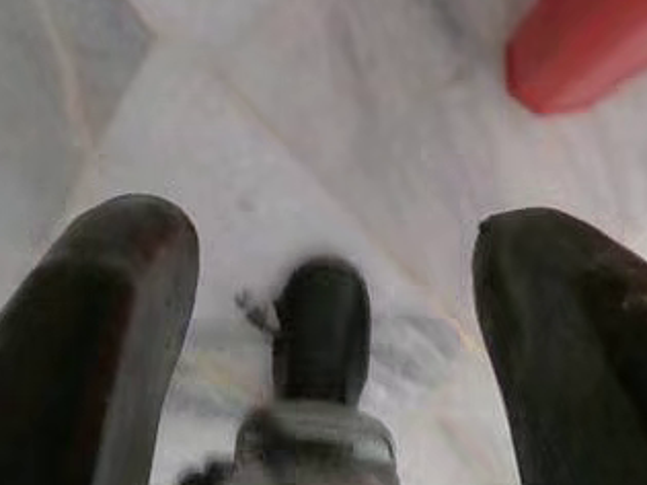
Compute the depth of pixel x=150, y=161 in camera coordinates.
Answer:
about 66.4 centimetres
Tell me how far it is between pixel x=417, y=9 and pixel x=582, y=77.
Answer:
about 15.5 centimetres
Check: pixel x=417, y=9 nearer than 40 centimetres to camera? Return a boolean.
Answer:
false
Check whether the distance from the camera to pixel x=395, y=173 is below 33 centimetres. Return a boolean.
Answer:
false
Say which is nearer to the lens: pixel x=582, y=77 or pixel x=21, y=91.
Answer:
pixel x=582, y=77
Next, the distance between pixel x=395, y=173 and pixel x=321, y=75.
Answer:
about 9.9 centimetres
